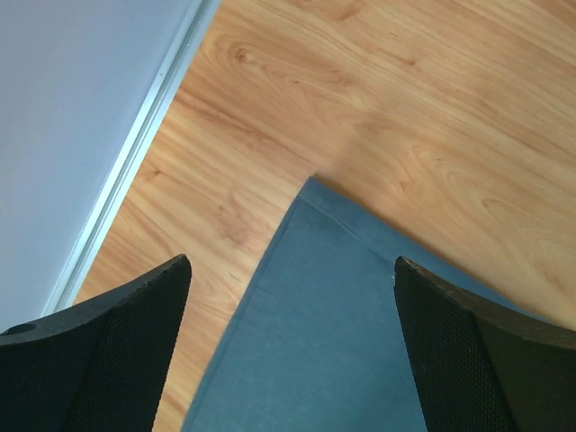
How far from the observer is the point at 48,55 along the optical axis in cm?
24.4

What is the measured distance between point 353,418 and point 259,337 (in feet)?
0.339

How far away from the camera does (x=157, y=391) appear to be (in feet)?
0.372

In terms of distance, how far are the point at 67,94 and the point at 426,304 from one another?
0.986 feet

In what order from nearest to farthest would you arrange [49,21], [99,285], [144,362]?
1. [144,362]
2. [49,21]
3. [99,285]

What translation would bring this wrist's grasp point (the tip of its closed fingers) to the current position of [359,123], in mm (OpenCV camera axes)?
(50, -92, 114)

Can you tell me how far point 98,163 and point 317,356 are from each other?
27.0cm

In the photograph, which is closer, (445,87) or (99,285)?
(445,87)

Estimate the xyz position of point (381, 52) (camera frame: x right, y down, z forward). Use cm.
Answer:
(6.3, -12.1, 25.4)

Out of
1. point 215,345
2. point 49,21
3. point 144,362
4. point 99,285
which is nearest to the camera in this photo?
point 144,362

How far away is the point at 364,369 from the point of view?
0.933 ft

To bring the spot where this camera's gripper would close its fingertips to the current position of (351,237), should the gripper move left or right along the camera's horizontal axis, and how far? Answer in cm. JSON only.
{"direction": "right", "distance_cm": 4.6}

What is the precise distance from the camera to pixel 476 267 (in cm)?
25.5

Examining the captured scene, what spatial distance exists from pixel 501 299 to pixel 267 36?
26.5 cm

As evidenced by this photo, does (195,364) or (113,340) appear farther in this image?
(195,364)

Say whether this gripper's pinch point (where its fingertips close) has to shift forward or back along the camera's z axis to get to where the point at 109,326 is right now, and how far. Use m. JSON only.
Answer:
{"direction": "back", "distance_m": 0.066}

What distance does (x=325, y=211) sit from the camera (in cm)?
27.7

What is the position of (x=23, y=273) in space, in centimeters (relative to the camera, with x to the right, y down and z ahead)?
(-26.6, 5.4, 34.2)

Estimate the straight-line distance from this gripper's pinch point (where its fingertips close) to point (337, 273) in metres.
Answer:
0.138

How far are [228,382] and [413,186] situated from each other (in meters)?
0.234

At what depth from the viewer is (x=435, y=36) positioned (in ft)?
0.801

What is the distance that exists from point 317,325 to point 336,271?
0.161 ft

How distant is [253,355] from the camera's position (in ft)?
1.007

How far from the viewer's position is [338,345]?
0.942ft

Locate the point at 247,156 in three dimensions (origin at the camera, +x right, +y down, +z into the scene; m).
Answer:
(-0.038, -0.051, 0.287)

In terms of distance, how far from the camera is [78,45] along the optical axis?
0.845 feet
